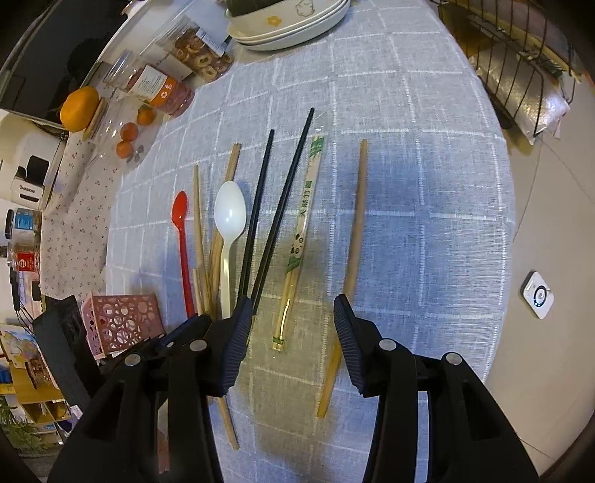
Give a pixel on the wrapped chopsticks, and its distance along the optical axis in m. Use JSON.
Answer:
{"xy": [298, 245], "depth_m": 0.181}

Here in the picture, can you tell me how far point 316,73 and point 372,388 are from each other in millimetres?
262

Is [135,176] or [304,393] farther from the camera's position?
[135,176]

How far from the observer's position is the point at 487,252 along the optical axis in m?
0.121

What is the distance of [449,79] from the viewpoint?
0.430 feet

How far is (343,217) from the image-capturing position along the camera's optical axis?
17.2 cm

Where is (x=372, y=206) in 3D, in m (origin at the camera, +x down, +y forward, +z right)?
(-0.030, 0.162, 0.059)

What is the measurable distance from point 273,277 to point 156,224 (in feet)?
0.650

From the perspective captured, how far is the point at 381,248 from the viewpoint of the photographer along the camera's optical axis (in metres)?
0.158

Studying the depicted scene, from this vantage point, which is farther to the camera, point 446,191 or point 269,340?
point 269,340

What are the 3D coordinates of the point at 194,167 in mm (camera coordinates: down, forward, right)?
(-95, 248, -120)

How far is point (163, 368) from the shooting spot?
0.210 feet

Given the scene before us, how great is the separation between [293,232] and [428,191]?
0.368 ft

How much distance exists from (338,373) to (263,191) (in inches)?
6.71

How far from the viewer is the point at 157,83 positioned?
0.214 metres

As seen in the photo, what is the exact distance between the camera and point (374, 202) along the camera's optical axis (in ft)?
0.531

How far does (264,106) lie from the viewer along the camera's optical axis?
0.700ft

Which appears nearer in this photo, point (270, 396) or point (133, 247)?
point (270, 396)
